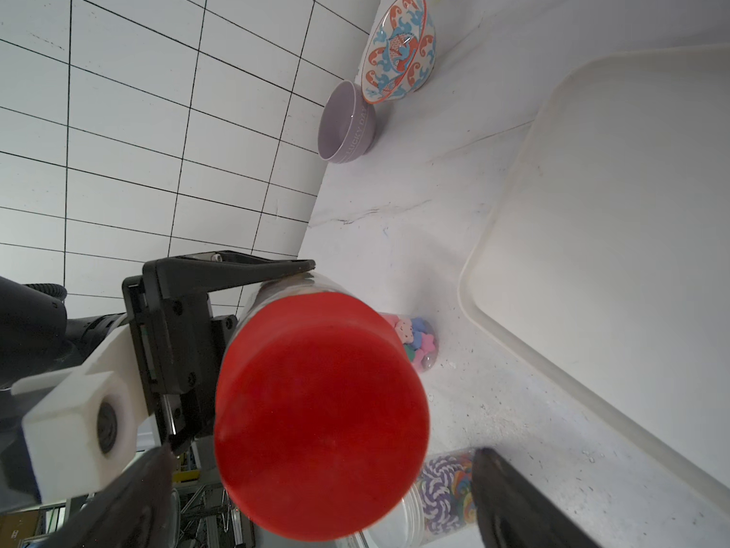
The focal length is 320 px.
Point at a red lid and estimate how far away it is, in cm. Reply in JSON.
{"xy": [322, 412], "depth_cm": 8.4}
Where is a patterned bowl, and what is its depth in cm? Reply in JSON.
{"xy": [389, 60], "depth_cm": 46.3}
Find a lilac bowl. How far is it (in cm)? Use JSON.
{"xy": [341, 106], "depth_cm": 52.8}
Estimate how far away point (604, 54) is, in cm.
25.3
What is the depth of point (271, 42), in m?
0.558
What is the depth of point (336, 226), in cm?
59.4
